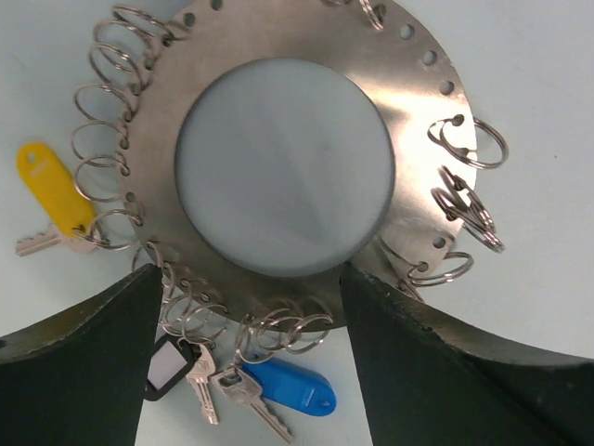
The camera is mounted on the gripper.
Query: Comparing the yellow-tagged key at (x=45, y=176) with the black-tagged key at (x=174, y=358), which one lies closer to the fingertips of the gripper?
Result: the black-tagged key
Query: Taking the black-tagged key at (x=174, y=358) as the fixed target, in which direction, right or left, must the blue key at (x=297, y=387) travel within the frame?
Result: left
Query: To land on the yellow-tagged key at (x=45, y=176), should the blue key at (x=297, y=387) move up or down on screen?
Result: up
